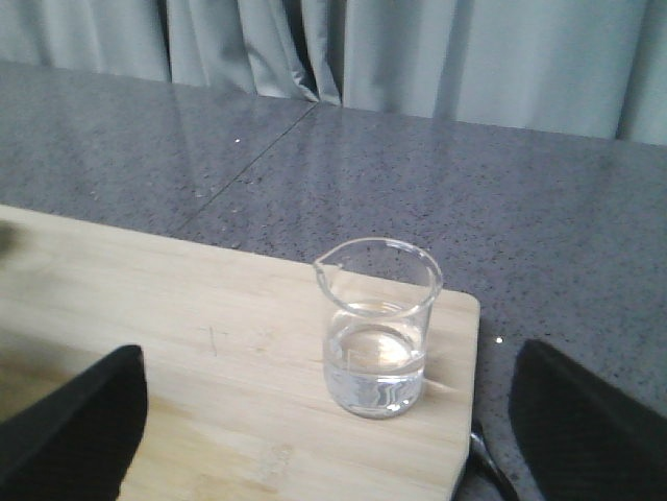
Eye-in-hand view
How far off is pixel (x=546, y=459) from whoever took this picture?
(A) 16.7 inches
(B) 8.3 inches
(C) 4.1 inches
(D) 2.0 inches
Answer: C
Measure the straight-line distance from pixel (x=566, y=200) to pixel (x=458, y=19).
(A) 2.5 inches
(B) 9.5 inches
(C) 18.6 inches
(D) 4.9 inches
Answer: B
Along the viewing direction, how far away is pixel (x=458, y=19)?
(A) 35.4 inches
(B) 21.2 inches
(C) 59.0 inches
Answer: B
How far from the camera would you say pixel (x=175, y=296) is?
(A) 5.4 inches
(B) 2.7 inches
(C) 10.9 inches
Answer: C
